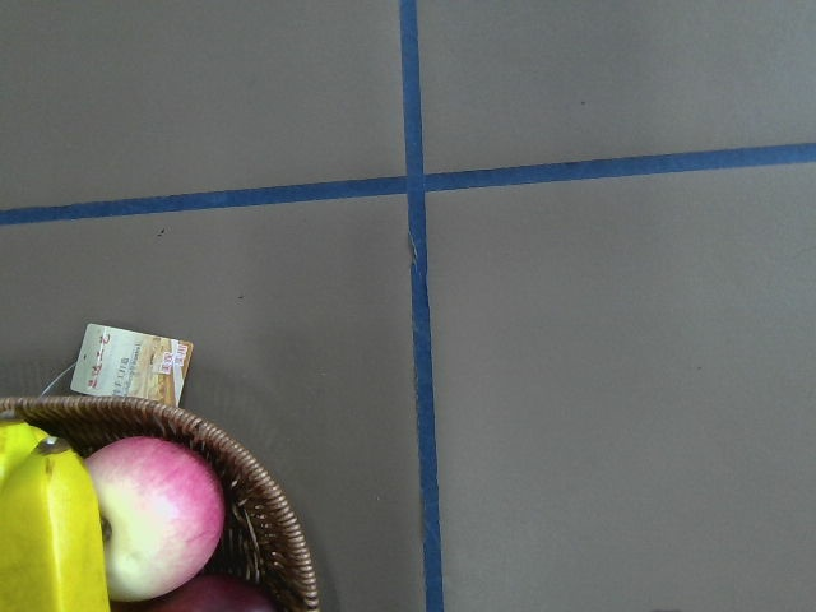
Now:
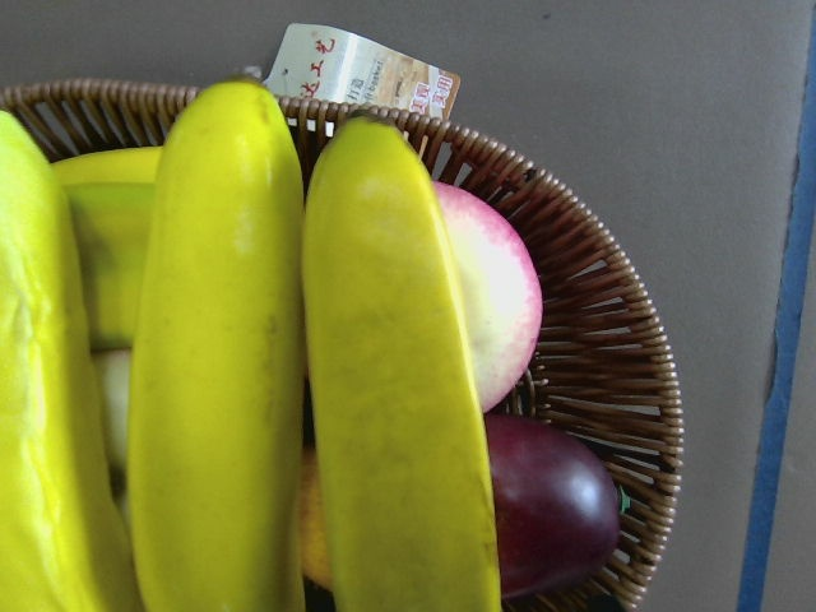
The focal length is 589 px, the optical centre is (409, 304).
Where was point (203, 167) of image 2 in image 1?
out of view
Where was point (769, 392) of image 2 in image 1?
[425, 531]
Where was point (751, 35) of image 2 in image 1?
[372, 290]
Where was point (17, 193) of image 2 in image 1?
out of view
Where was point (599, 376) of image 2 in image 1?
[279, 541]
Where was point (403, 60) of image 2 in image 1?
[154, 340]
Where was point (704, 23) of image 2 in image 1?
[340, 287]
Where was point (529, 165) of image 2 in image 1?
[197, 421]
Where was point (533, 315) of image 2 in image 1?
[181, 528]
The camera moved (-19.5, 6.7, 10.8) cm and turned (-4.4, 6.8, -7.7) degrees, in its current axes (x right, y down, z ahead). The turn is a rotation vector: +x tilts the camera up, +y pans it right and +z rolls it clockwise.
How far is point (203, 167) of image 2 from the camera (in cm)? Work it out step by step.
Match in image 1: out of view, so can't triangulate
Depth: about 14.1 cm
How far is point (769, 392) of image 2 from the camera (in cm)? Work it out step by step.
Match in image 1: (425, 531)
Lens distortion: small
Without the rotation = (425, 531) rotated by (4.4, -6.8, 7.7) degrees = (329, 477)
Shift in x = 329 - 769 = -440 px
Pixels from centre = 329 - 409 = -80 px
Depth = (focal length * move right - pixels from centre * move ahead) / shift = (589 * (-19.5) - (-80) * 10.8) / (-440) = (-11485.5 - (-864)) / (-440) = -10621.5 / (-440) = 24.1 cm
